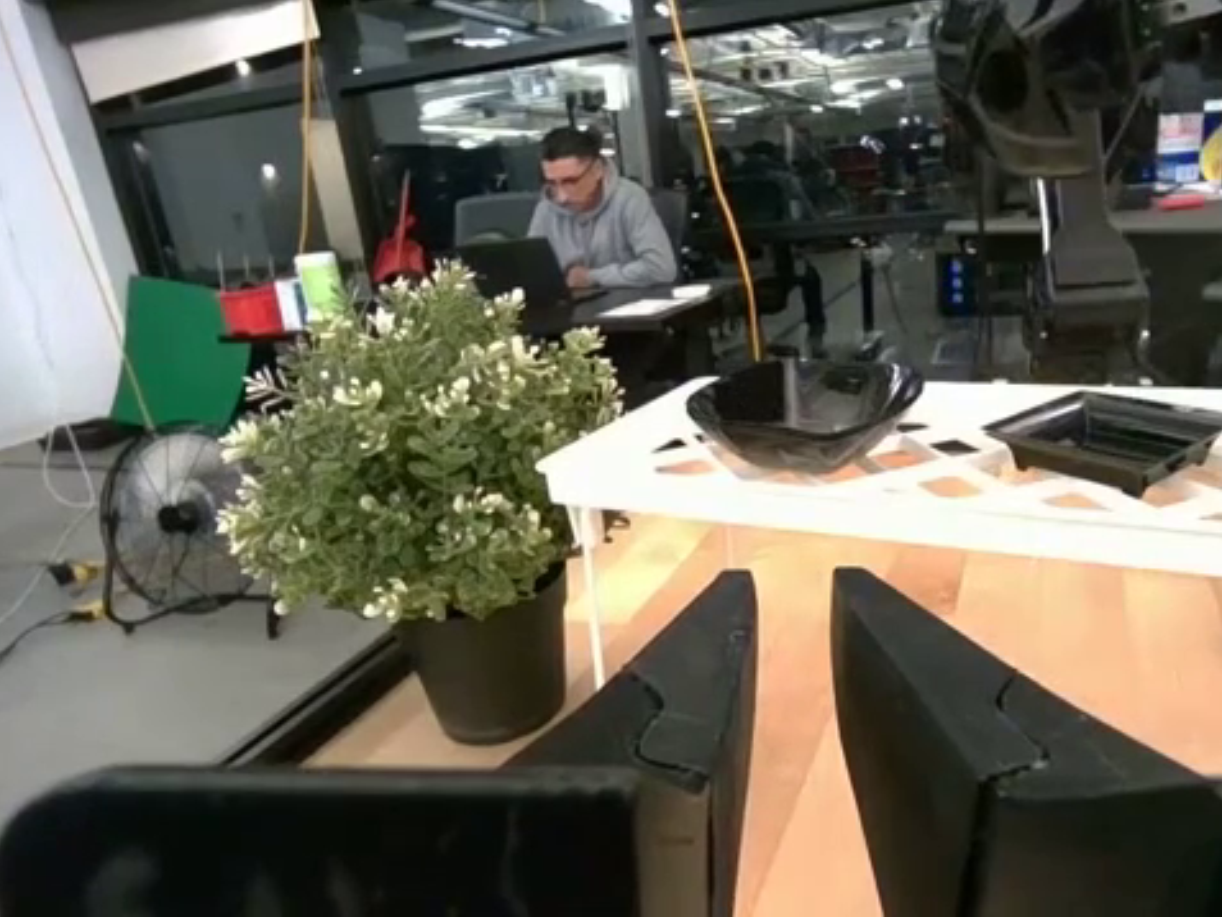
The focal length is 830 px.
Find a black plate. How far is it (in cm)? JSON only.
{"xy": [772, 421], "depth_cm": 30.2}
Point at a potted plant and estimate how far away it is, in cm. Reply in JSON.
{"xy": [390, 518], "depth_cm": 31.2}
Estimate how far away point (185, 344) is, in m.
3.44
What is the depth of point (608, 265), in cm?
270.4
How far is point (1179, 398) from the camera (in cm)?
32.5
